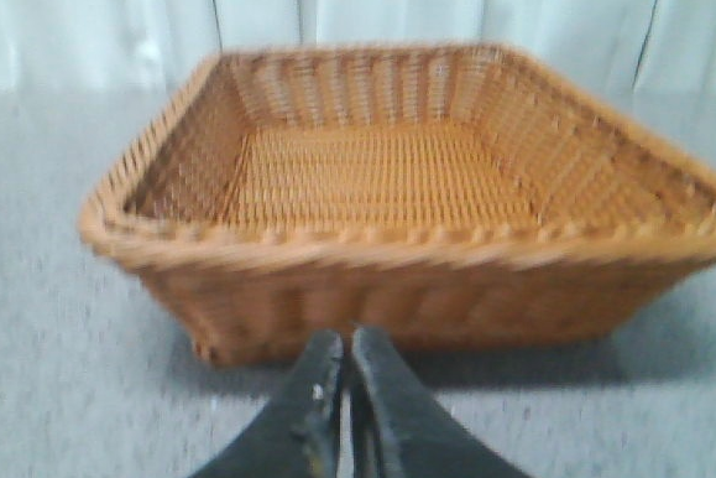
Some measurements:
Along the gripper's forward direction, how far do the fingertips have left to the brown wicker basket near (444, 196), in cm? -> 25.2
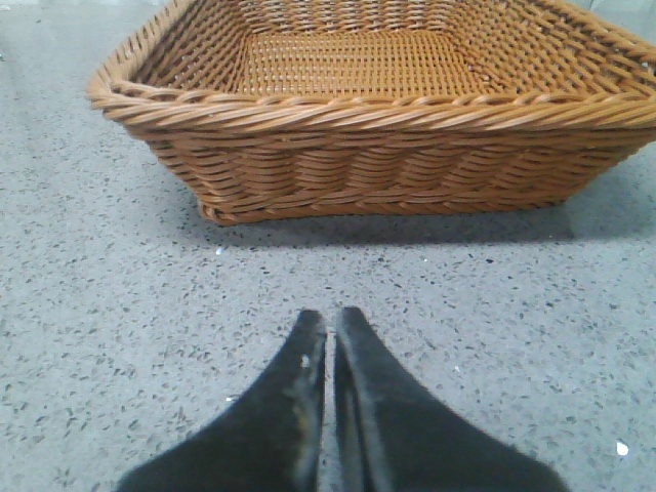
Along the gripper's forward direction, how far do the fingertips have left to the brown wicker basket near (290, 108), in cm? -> 7.6
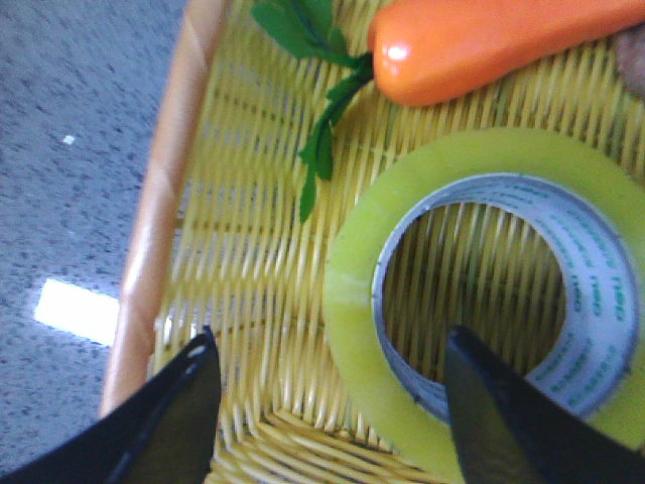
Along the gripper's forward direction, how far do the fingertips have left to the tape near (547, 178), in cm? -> 5.1
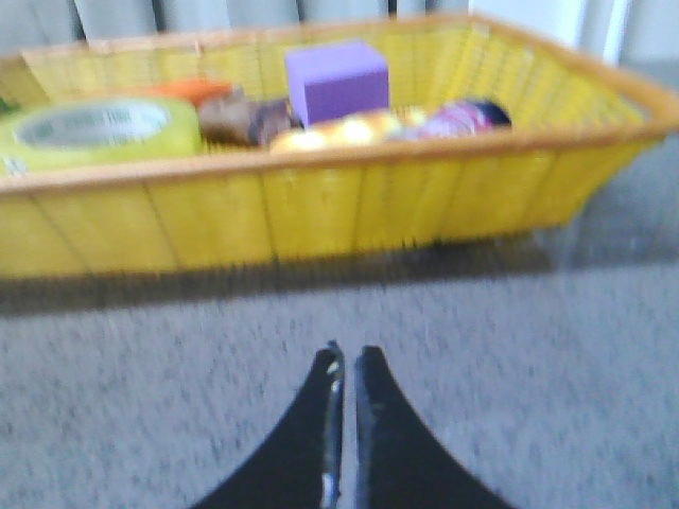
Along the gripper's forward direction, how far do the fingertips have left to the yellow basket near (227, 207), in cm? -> 11.3
